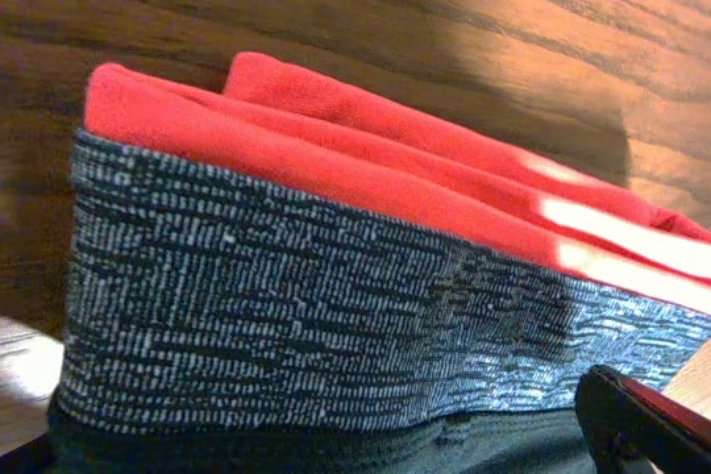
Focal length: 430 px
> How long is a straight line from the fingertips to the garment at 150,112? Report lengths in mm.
The distance separating the garment at 150,112 from the fingertips is 70 millimeters.
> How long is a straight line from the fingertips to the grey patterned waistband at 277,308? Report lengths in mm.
The distance separating the grey patterned waistband at 277,308 from the fingertips is 35 millimeters.
